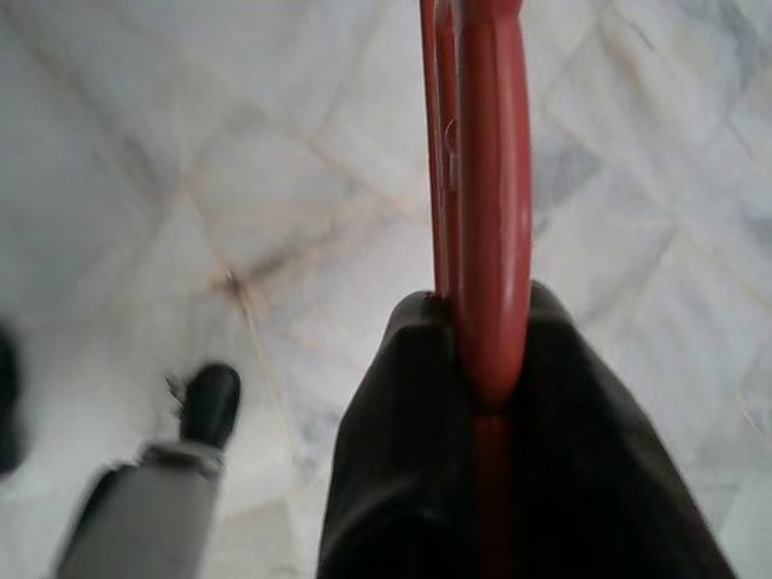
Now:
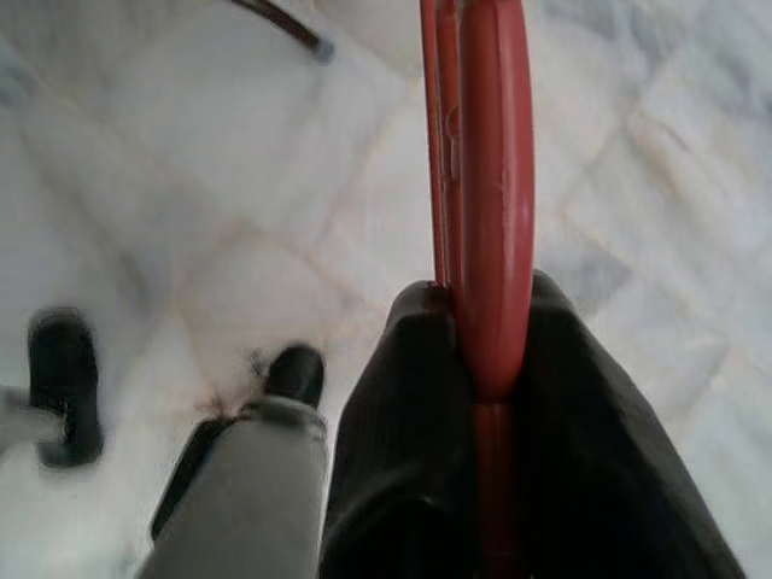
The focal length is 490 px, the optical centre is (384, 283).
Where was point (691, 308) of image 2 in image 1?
[649, 194]
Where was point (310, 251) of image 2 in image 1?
[314, 137]
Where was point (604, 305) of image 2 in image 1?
[577, 191]
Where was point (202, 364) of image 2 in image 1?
[216, 245]
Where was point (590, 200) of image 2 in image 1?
[567, 94]
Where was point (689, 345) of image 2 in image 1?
[646, 227]
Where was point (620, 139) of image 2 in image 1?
[594, 36]
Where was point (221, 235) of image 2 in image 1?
[227, 120]
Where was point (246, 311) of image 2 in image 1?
[256, 195]
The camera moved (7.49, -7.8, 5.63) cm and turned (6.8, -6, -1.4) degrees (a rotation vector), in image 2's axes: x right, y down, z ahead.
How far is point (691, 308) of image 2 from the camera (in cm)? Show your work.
In image 1: (649, 194)
Lens distortion: small
Corrected for the turn = (649, 194) rotated by (-6.8, 6, 1.4) degrees = (717, 257)
Parallax in y = 257 - 308 = -51 px
Pixels from centre = 257 - 283 = -26 px
Depth = (focal length * move down - pixels from centre * move ahead) / parallax = (490 * (-7.8) - (-26) * 5.63) / (-51) = (-3822 - (-146.38)) / (-51) = -3675.62 / (-51) = 72.1 cm
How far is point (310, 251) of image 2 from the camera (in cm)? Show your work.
In image 1: (314, 137)
Lens distortion: small
Corrected for the turn = (314, 137) rotated by (-6.8, 6, 1.4) degrees = (370, 198)
Parallax in x = 370 - 310 = 60 px
Pixels from centre = 370 - 384 = -14 px
Depth = (focal length * move right - pixels from centre * move ahead) / parallax = (490 * 7.49 - (-14) * 5.63) / 60 = (3670.1 - (-78.82)) / 60 = 3748.92 / 60 = 62.5 cm
